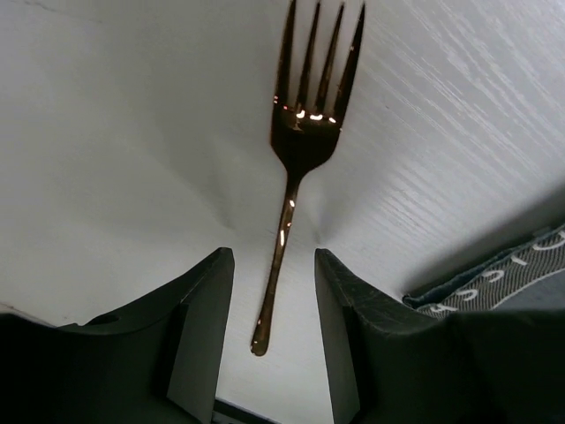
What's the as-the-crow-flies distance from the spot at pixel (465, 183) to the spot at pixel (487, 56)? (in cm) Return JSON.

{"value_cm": 4.2}

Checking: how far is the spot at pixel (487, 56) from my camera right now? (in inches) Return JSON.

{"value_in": 3.6}

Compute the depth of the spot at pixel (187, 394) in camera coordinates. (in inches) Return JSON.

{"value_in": 3.2}

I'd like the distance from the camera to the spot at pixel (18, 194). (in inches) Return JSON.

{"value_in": 6.6}

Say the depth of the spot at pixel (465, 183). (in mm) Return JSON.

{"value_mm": 119}

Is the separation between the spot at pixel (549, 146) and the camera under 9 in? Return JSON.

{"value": true}

